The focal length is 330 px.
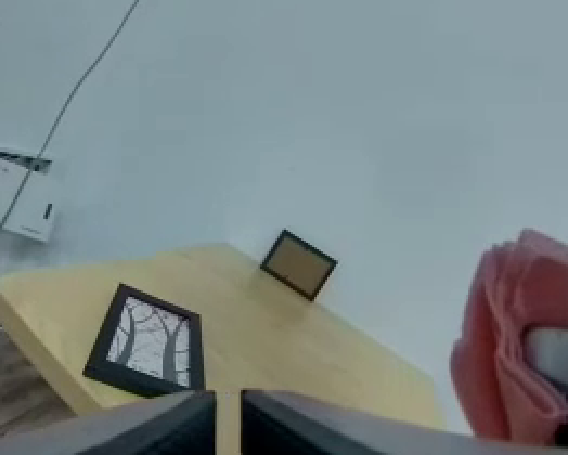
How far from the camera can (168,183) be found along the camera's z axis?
0.86 m

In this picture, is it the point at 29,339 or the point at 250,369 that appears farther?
the point at 250,369

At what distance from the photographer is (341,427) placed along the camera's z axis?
0.08 metres

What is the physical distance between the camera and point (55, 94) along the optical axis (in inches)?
28.84

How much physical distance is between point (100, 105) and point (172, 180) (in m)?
0.38

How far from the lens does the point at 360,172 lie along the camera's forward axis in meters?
0.75

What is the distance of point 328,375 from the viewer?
476 mm

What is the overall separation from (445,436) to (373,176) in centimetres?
71.4

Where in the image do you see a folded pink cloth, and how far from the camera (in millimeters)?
[512, 332], 132 millimeters

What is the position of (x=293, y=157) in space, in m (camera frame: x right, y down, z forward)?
(0.026, -0.170, 0.785)

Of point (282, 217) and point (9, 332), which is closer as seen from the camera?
point (9, 332)

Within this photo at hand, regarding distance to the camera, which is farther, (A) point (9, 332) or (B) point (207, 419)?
(A) point (9, 332)

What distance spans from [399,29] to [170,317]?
80.7 centimetres

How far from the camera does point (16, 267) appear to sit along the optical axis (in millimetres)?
828

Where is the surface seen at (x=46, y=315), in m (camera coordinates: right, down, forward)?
(-0.223, 0.086, 0.256)

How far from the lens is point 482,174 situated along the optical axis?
69.0cm

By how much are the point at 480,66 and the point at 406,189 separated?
0.35m

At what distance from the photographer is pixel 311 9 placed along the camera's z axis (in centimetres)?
76.6
